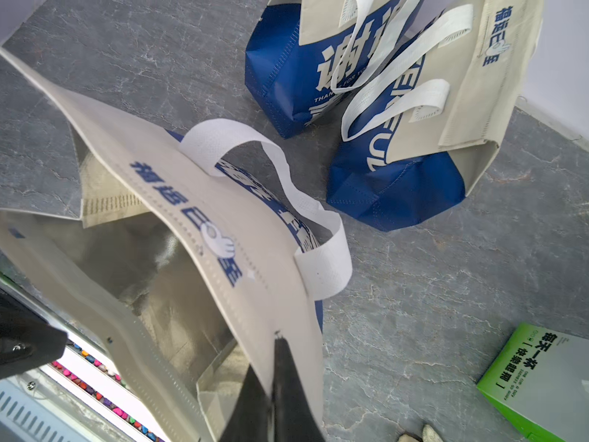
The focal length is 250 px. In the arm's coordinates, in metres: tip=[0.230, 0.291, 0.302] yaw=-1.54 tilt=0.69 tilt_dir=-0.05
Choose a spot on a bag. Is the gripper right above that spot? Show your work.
Bag: at (418, 151)
Spot straight below the gripper: (257, 296)
Error right in the picture ≈ 0.128 m
Error up in the picture ≈ 0.123 m
Picture right, in the arm's axes = (cos(yaw), sin(yaw)) = (cos(-1.54), sin(-1.54)) = (0.031, -1.000)
Picture up, in the arm's axes = (-sin(yaw), cos(yaw)) = (1.000, 0.031)
Move = error right × picture right + error up × picture up = 0.128 × (0.031, -1.000) + 0.123 × (1.000, 0.031) = (0.127, -0.124) m
New position = tip + move = (0.230, 0.291) + (0.127, -0.124) = (0.357, 0.167) m
Distance to move = √(0.127² + (-0.124)²) = 0.177 m
Lined up (within 0.02 m)? 0.177 ≥ 0.02, so no
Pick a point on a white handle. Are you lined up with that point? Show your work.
White handle: at (236, 132)
Spot straight below the gripper: (257, 296)
Error right in the picture ≈ -0.019 m
Error up in the picture ≈ 0.105 m
Picture right, in the arm's axes = (cos(yaw), sin(yaw)) = (cos(-1.54), sin(-1.54)) = (0.031, -1.000)
Picture up, in the arm's axes = (-sin(yaw), cos(yaw)) = (1.000, 0.031)
Move = error right × picture right + error up × picture up = -0.019 × (0.031, -1.000) + 0.105 × (1.000, 0.031) = (0.104, 0.022) m
New position = tip + move = (0.230, 0.291) + (0.104, 0.022) = (0.334, 0.313) m
Distance to move = √(0.104² + 0.022²) = 0.106 m
Lined up (within 0.02 m)? 0.106 ≥ 0.02, so no
